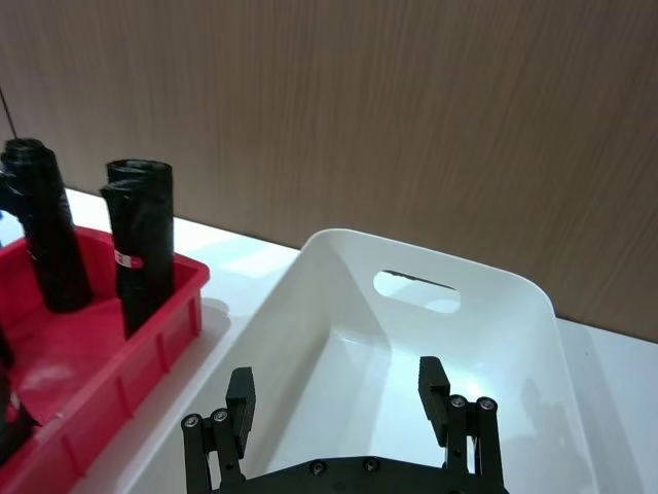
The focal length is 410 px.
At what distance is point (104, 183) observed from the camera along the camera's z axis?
1.857 feet

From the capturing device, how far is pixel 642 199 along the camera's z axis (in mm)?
377

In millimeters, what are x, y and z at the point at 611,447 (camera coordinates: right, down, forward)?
(238, 167, 336)

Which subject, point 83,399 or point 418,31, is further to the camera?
point 418,31

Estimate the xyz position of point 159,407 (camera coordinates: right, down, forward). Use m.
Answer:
(-0.133, 0.127, 0.320)

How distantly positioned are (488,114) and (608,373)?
0.286 metres

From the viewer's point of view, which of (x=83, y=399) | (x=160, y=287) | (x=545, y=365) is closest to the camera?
(x=83, y=399)

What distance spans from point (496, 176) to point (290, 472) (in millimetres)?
372

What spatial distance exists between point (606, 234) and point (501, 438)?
0.777ft

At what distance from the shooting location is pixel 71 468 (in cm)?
25.8

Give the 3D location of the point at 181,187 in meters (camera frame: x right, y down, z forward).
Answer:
(-0.191, -0.079, 0.531)

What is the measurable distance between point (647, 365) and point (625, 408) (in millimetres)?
78

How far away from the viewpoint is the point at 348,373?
0.368 m

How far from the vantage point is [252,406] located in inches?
5.97

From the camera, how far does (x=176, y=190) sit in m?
0.536

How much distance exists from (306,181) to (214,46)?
0.565ft

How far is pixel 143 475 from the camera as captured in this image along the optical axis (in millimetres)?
175

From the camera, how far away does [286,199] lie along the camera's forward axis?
1.626 feet

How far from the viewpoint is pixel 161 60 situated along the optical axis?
1.469ft

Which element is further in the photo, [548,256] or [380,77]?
[548,256]

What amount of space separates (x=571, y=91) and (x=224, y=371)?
1.189 feet

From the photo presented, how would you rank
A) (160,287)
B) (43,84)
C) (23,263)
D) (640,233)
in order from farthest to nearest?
(43,84)
(640,233)
(23,263)
(160,287)

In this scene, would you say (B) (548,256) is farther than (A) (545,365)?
Yes
